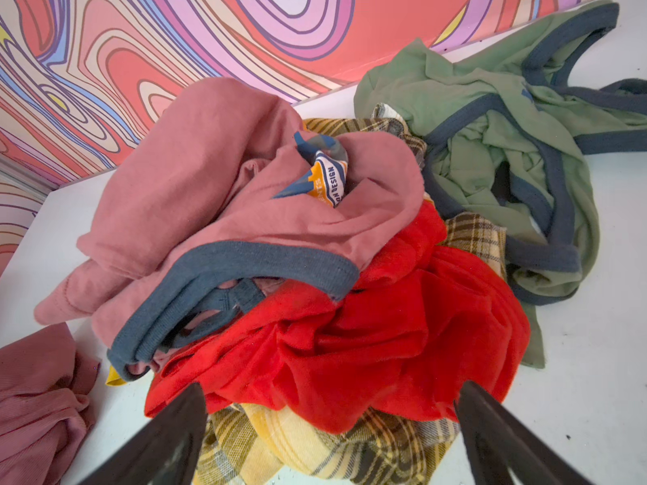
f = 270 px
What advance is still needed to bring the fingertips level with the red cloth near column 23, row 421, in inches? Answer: ~5 inches
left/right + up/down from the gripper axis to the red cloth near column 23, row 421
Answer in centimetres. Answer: left: 32 centimetres, down: 20 centimetres
